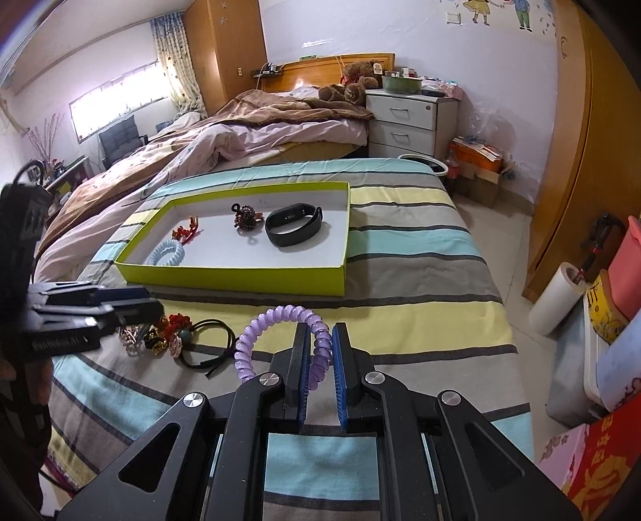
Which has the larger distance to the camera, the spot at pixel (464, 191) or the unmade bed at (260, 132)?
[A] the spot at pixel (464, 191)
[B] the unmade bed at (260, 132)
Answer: A
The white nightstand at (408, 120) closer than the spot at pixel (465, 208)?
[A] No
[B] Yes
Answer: B
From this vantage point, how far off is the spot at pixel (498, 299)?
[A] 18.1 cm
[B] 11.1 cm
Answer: A
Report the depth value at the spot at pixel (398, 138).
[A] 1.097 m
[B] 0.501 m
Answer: A
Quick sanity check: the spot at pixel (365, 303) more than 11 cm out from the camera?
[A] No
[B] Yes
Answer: B
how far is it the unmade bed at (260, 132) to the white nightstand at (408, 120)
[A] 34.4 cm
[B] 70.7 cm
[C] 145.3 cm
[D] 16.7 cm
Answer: B
